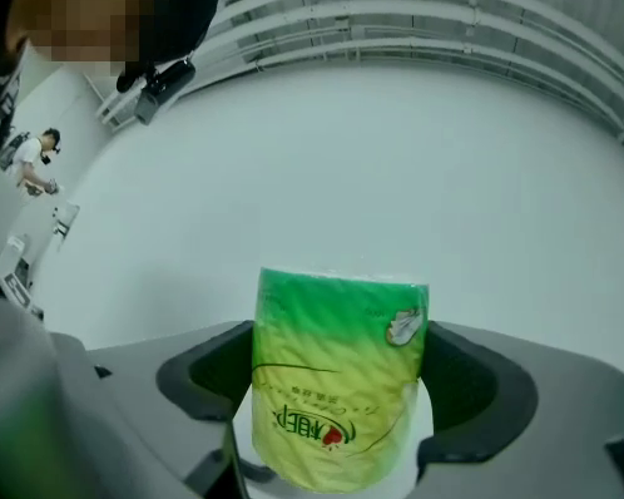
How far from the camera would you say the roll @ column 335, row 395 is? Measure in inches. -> About 2.3 in.
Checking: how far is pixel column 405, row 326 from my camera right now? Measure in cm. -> Maybe 6.3 cm.
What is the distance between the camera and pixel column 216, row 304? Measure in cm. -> 32.1 cm.
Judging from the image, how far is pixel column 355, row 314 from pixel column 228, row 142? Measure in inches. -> Roughly 27.9 in.
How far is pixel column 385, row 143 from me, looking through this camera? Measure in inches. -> I'd say 15.5 in.
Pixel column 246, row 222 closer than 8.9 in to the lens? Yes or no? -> no
